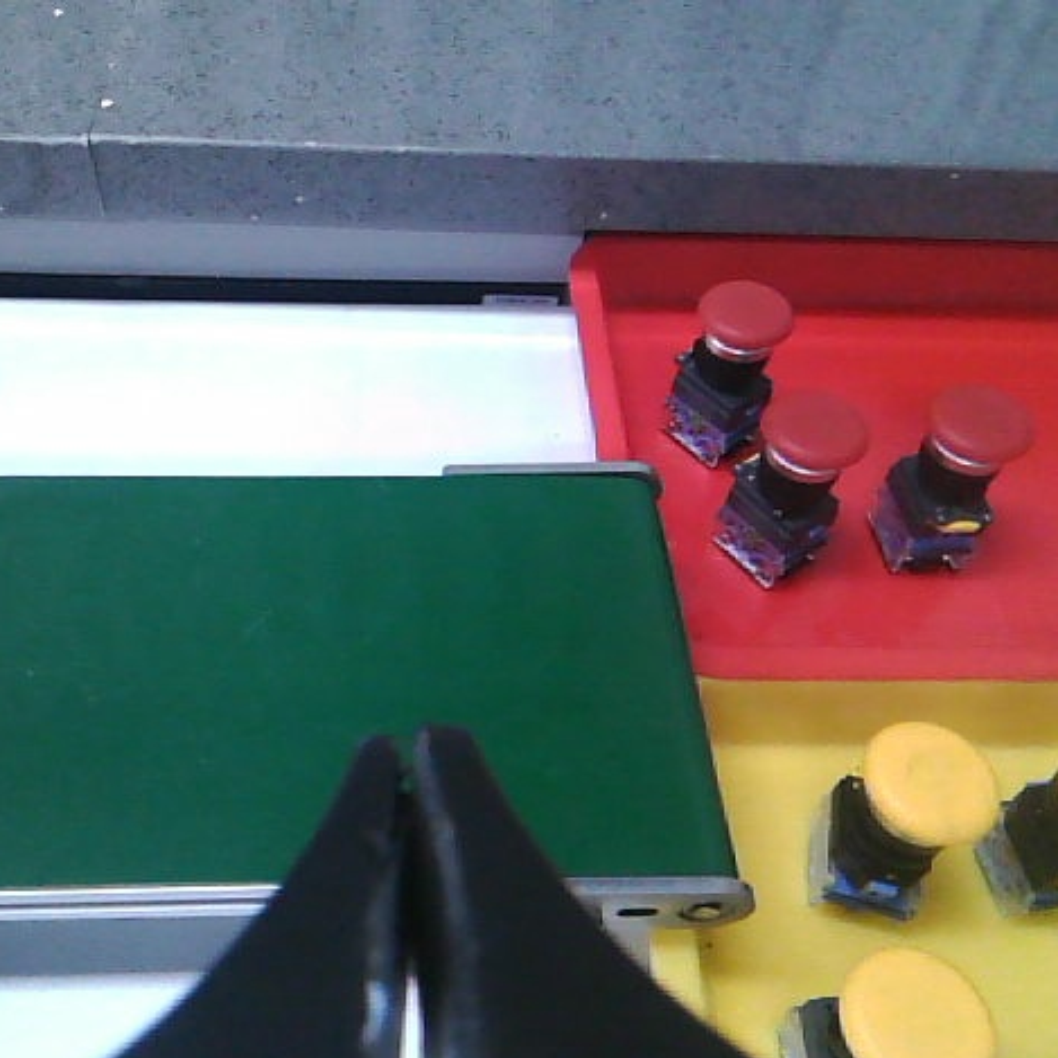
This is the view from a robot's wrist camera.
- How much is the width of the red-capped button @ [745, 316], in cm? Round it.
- 4 cm.
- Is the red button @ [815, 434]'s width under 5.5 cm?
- Yep.
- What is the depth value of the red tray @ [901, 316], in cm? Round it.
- 55 cm.
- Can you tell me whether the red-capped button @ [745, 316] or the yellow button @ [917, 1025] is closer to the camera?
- The yellow button.
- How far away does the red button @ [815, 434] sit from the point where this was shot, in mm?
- 402 mm.
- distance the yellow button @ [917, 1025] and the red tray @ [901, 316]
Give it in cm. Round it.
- 38 cm.
